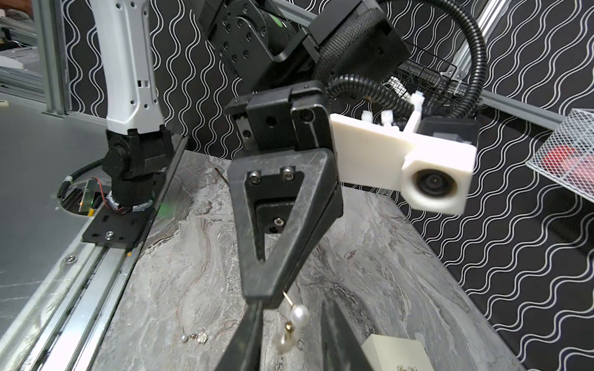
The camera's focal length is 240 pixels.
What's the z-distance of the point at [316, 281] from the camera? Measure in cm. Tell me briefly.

46.6 cm or so.

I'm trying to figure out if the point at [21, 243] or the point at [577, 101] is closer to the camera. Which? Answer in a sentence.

The nearer one is the point at [21, 243].

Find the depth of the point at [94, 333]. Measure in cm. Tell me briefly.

Close to 28.4 cm.

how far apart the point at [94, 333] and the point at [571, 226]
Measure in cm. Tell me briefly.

approx 80.1 cm

